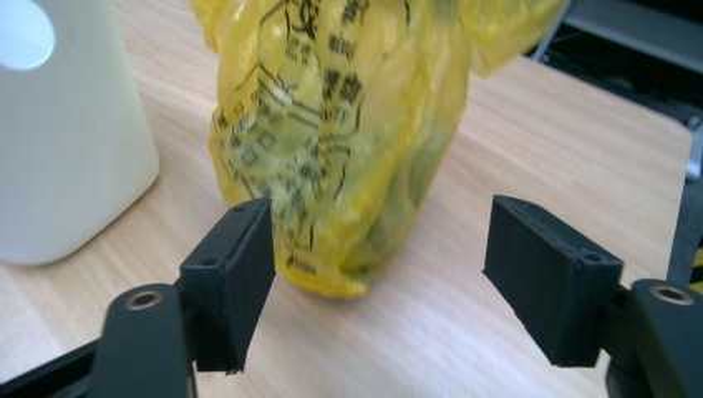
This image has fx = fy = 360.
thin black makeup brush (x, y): No thin black makeup brush in this image
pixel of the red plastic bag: Not in this picture
range to the bag at (349, 131) (mm): 156
